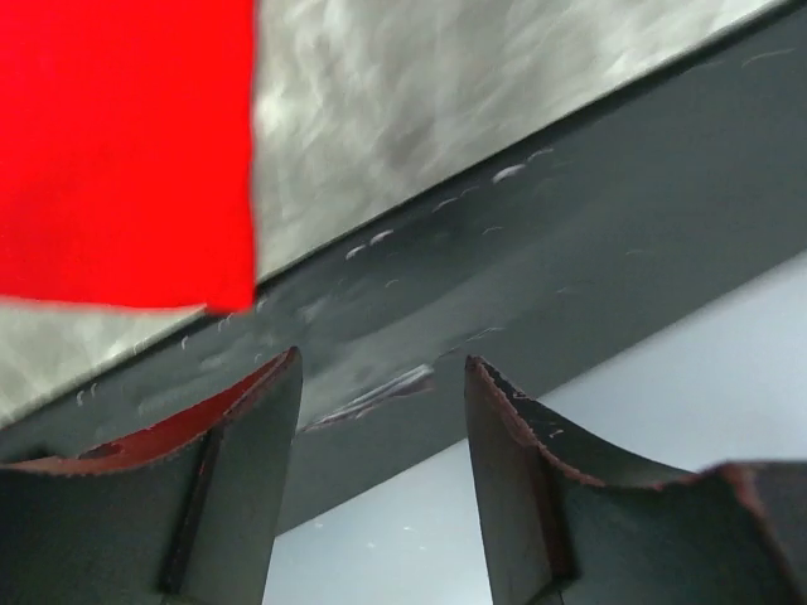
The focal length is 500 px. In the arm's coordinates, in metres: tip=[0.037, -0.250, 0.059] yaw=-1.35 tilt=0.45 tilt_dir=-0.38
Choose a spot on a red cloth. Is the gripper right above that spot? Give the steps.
Red cloth: at (124, 93)
Where the gripper would land: (352, 287)
Error right in the picture: about -0.066 m
Error up in the picture: about 0.072 m
Picture right, in the arm's axes = (cos(yaw), sin(yaw)) = (cos(-1.35), sin(-1.35)) = (0.219, -0.976)
Picture up, in the arm's axes = (-sin(yaw), cos(yaw)) = (0.976, 0.219)
Move = error right * picture right + error up * picture up = -0.066 * (0.219, -0.976) + 0.072 * (0.976, 0.219) = (0.056, 0.080) m
Target = tip + move = (0.037, -0.250) + (0.056, 0.080) = (0.093, -0.170) m
Length of the move = sqrt(0.056^2 + 0.080^2) = 0.098 m
Lined up (within 0.02 m)? 0.098 >= 0.02, so no
